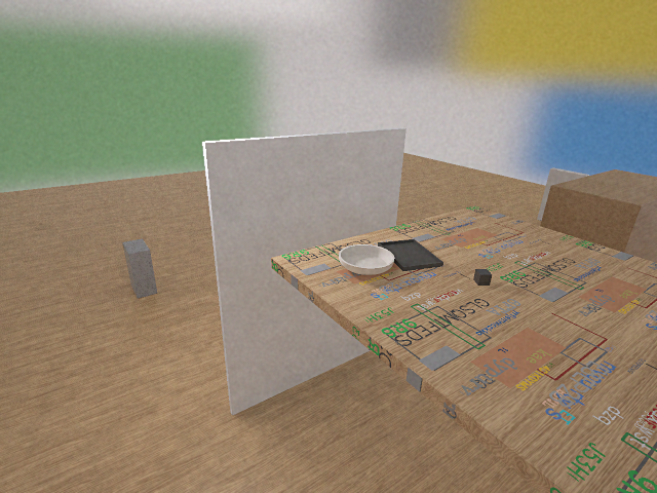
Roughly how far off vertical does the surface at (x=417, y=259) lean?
approximately 86 deg

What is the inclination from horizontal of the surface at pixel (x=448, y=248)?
approximately 0 deg

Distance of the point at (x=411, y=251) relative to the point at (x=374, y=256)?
approximately 4.1 inches

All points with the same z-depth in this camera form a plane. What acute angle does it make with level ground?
approximately 66 deg

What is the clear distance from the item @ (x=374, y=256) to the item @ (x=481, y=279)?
approximately 6.6 inches

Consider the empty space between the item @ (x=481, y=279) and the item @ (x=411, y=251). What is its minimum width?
approximately 3.0 inches

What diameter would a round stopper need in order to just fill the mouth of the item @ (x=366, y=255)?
approximately 4.5 inches

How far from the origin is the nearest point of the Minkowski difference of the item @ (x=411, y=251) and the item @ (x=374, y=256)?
approximately 0.5 inches

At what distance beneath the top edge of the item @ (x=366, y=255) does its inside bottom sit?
approximately 0.8 inches

